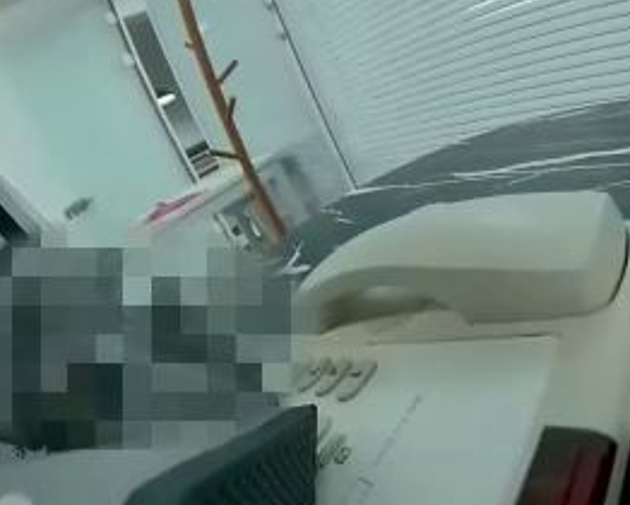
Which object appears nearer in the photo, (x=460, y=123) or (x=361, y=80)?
(x=460, y=123)

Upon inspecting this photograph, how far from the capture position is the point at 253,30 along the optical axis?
115.0 cm

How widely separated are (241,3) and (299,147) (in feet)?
1.708

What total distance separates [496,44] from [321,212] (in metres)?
0.439

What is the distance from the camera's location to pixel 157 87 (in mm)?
2796

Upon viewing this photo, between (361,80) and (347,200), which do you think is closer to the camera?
(347,200)

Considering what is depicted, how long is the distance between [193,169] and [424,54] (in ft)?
8.694

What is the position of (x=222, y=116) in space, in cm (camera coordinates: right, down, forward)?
(-28.5, -38.8, 109.8)

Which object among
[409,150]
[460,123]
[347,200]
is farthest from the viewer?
[409,150]

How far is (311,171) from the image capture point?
136.6 cm

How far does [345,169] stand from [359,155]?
10.5 cm

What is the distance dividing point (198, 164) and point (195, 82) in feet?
4.373

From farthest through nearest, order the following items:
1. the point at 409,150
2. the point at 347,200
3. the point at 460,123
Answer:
the point at 409,150 → the point at 460,123 → the point at 347,200

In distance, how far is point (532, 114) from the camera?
1.828ft

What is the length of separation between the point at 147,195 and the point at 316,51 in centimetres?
228.3

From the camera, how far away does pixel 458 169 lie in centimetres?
44.9

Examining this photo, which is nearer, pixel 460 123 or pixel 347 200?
pixel 347 200

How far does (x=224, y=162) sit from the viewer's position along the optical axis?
204.3 cm

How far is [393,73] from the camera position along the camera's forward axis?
0.795 metres

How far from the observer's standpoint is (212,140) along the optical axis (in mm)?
2012

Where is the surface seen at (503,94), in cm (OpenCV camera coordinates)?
(33.5, -30.8, 59.0)

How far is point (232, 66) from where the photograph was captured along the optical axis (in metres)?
1.097

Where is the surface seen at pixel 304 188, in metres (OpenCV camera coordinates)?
(-0.048, -0.250, 1.491)
